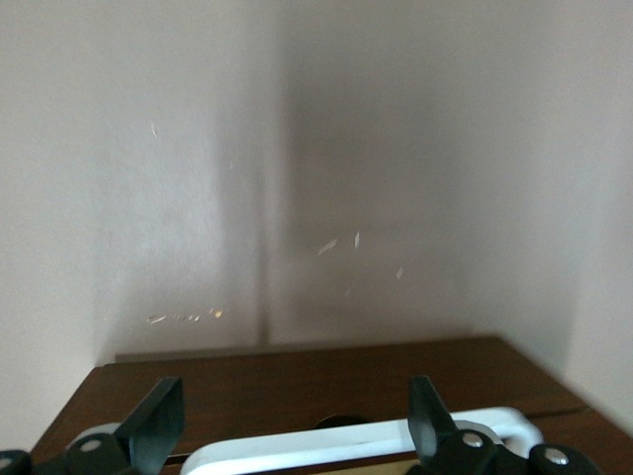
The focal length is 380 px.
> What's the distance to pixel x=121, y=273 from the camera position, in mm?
282 millimetres
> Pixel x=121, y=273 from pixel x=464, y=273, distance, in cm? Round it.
28 centimetres
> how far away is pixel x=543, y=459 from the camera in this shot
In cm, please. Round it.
9 centimetres
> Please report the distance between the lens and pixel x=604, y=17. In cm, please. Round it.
30 centimetres
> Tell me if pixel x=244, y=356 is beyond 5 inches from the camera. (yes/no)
yes
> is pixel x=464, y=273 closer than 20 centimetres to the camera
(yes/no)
no
